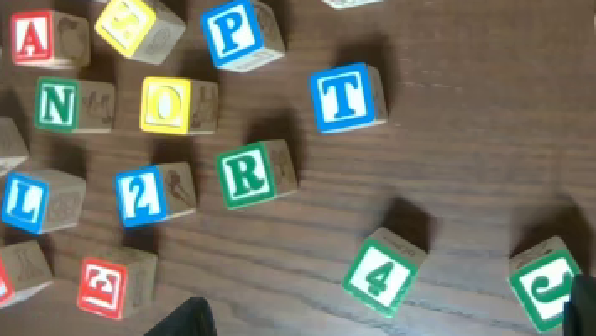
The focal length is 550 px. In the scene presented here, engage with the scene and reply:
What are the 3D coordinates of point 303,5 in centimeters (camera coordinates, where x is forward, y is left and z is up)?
(30.4, -0.3, 9.1)

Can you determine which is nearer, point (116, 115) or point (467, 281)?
point (467, 281)

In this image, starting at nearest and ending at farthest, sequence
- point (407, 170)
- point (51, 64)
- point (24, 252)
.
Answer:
point (407, 170), point (51, 64), point (24, 252)

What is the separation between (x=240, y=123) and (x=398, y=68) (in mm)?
98

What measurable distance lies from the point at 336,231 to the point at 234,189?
61 millimetres

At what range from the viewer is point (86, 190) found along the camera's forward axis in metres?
0.366

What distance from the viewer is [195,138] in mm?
335

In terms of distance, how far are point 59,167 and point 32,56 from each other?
0.242 ft

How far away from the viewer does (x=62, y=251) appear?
14.79 inches

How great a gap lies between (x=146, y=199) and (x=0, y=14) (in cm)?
17.9

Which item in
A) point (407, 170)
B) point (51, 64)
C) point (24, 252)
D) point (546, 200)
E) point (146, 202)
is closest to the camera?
point (546, 200)

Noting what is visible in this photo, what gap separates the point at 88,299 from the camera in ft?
1.090

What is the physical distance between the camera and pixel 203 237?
33.7 cm

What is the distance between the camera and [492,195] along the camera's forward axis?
27.2cm

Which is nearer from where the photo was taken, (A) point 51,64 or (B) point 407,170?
(B) point 407,170

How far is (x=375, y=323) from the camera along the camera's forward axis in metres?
0.301

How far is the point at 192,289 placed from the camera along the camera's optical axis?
342 millimetres

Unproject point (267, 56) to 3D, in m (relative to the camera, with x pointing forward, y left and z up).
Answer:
(0.300, 0.016, 0.061)

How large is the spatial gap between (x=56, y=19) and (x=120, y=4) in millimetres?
47

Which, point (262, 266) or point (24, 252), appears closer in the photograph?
point (262, 266)

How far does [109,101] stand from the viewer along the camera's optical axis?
35.1cm

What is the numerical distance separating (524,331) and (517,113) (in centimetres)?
11.2

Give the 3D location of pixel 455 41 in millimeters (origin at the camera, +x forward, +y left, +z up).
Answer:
(274, -83, 66)
